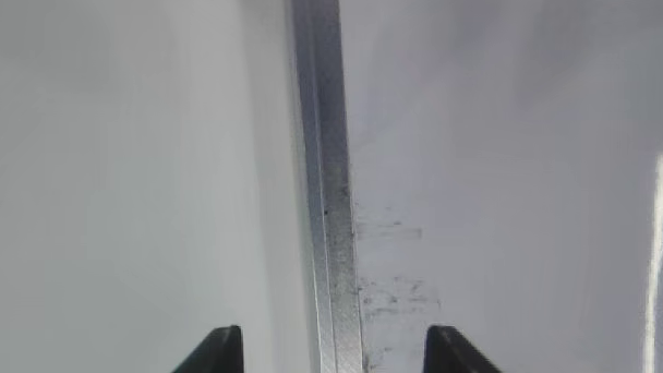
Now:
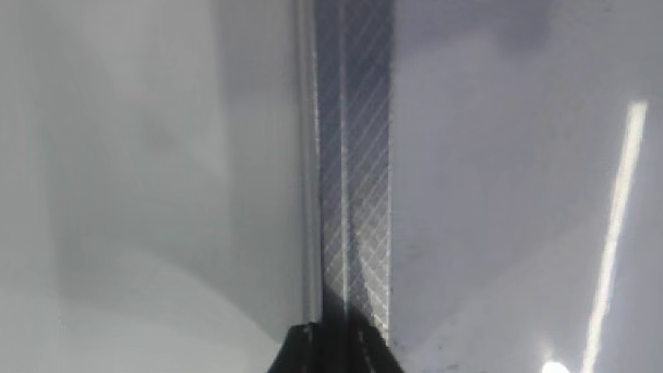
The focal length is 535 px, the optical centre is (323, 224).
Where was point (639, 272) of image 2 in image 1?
[536, 169]
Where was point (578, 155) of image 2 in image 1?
[478, 81]
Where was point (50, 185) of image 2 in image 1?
[136, 96]
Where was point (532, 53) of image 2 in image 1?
[438, 12]
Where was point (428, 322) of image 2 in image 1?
[382, 200]
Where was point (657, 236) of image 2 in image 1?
[546, 141]
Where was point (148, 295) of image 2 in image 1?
[193, 172]
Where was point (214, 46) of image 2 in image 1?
[234, 9]
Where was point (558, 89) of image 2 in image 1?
[459, 36]
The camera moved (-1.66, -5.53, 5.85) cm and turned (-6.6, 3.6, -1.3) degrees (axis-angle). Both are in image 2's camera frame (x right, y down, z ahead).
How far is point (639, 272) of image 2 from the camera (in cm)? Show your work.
Same point in image 1: (536, 169)
Lens distortion: small
Corrected for the turn = (536, 169) rotated by (6.6, -3.6, 1.3) degrees = (503, 112)
Disparity in y = 112 - 272 = -160 px
Pixels from centre = 112 - 224 = -112 px
Depth = (focal length · move down - pixels from centre · move ahead) / disparity = (535 · (-5.53) - (-112) · 5.85) / (-160) = (-2958.55 - (-655.2)) / (-160) = -2303.35 / (-160) = 14.4 cm
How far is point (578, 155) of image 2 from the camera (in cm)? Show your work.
Same point in image 1: (478, 81)
Lens distortion: small
Corrected for the turn = (478, 81) rotated by (6.6, -3.6, 1.3) degrees = (451, 19)
Disparity in y = 19 - 155 = -136 px
Pixels from centre = 19 - 224 = -205 px
Depth = (focal length · move down - pixels from centre · move ahead) / disparity = (535 · (-5.53) - (-205) · 5.85) / (-136) = (-2958.55 - (-1199.25)) / (-136) = -1759.3 / (-136) = 12.9 cm
